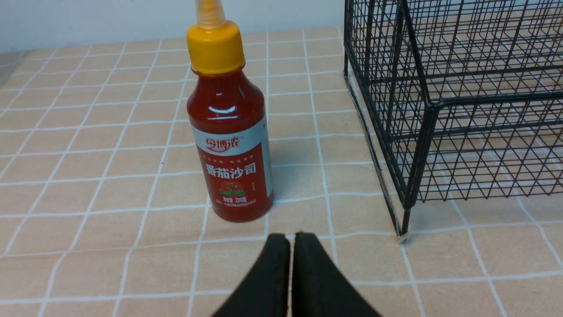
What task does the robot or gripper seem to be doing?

It seems to be moving items between the tabletop and the black wire basket, though nothing is clearly being held yet.

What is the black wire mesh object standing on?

on the tiled surface

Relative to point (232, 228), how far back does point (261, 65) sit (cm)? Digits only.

19.2

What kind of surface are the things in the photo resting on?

They are on a beige tiled surface with pale grout lines.

